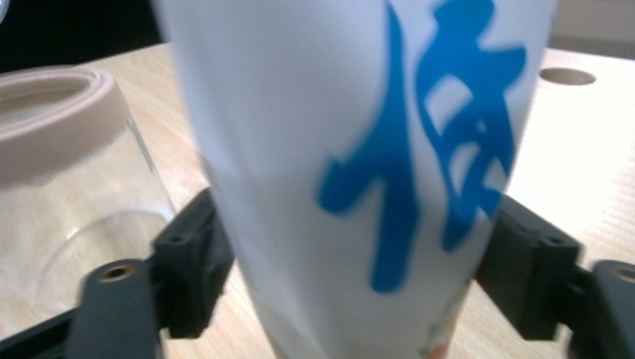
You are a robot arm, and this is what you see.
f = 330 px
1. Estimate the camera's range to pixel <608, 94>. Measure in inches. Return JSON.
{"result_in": 10.7}
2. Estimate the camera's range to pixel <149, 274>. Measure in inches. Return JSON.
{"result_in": 2.4}
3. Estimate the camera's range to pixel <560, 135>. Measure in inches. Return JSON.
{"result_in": 9.2}
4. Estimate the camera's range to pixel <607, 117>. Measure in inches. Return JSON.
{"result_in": 9.6}
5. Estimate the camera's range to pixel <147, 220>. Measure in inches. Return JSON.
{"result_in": 8.0}
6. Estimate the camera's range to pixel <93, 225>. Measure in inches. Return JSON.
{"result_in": 8.0}
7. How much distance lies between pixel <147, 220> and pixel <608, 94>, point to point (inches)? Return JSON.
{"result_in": 14.6}
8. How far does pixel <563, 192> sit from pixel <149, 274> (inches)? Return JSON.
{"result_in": 8.6}
